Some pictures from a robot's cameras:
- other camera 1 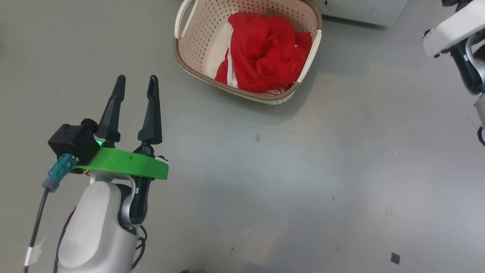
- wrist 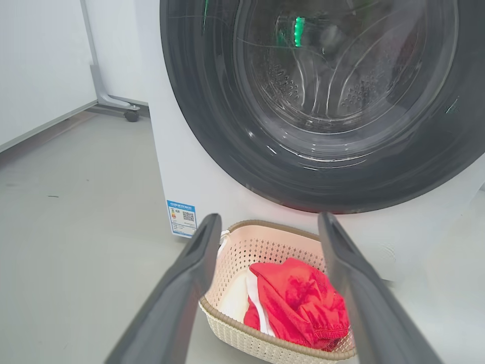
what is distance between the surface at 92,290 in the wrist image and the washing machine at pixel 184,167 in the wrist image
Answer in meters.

0.279 m.

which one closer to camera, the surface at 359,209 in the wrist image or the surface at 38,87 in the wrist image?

The surface at 359,209 in the wrist image.

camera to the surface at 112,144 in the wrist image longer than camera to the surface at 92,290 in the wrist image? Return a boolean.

True

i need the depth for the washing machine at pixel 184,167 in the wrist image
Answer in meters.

0.451 m.

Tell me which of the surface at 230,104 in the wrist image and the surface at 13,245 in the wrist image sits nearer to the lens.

The surface at 230,104 in the wrist image.

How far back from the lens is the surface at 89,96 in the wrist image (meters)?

0.941 m.

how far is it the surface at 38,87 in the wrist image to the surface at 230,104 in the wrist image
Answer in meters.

0.731 m.

